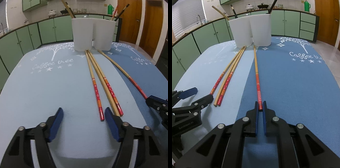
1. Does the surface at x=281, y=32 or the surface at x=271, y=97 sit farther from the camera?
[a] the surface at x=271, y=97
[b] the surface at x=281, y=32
[b]
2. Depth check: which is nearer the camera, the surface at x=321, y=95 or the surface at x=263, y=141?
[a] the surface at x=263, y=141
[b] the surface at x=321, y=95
[a]
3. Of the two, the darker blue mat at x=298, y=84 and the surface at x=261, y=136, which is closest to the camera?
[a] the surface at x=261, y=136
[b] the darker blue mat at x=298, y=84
[a]
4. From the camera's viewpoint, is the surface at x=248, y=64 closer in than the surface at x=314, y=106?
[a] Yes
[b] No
[b]
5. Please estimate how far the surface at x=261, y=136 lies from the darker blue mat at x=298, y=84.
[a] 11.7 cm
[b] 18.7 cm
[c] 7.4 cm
[a]
